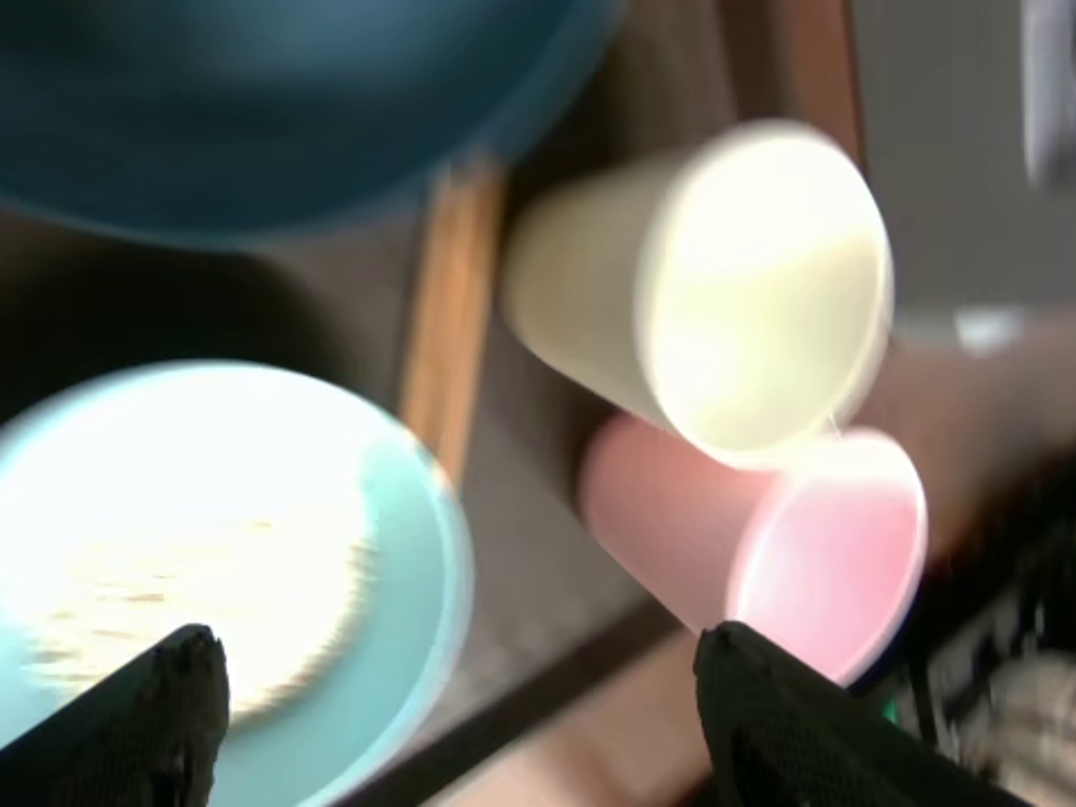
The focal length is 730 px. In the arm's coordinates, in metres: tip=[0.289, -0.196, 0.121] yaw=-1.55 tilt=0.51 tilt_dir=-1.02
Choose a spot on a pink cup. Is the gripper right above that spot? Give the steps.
Pink cup: pixel (796, 559)
Where the gripper would land: (271, 456)
Offset right in the picture ≈ 0.147 m
Offset up in the picture ≈ -0.037 m
Picture right, in the arm's axes = (cos(yaw), sin(yaw)) = (cos(-1.55), sin(-1.55)) = (0.021, -1.000)
Picture up, in the arm's axes = (-sin(yaw), cos(yaw)) = (1.000, 0.021)
Move = offset right * picture right + offset up * picture up = 0.147 * (0.021, -1.000) + (-0.037) * (1.000, 0.021) = (-0.034, -0.148) m
Target = tip + move = (0.289, -0.196) + (-0.034, -0.148) = (0.255, -0.344) m
Length of the move = sqrt((-0.034)^2 + (-0.148)^2) = 0.152 m
Lined up (within 0.02 m)? 0.152 >= 0.02, so no
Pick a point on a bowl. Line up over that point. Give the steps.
Bowl: pixel (189, 438)
Where the gripper would land: (271, 456)
Offset right in the picture ≈ -0.020 m
Offset up in the picture ≈ 0.007 m
Picture right, in the arm's axes = (cos(yaw), sin(yaw)) = (cos(-1.55), sin(-1.55)) = (0.021, -1.000)
Picture up, in the arm's axes = (-sin(yaw), cos(yaw)) = (1.000, 0.021)
Move = offset right * picture right + offset up * picture up = -0.020 * (0.021, -1.000) + 0.007 * (1.000, 0.021) = (0.007, 0.020) m
Target = tip + move = (0.289, -0.196) + (0.007, 0.020) = (0.296, -0.176) m
Length of the move = sqrt(0.007^2 + 0.020^2) = 0.021 m
Lined up to begin with (within 0.02 m)? 0.021 >= 0.02, so no
